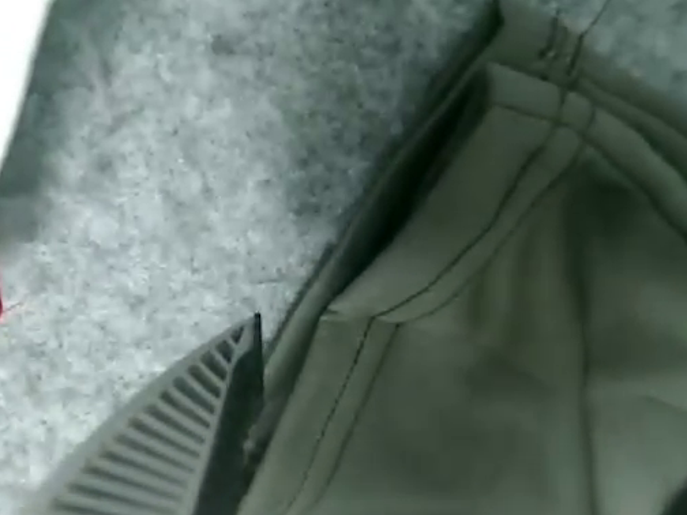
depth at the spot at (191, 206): 5.5 inches
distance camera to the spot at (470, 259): 5.6 inches
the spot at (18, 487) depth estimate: 7.4 inches
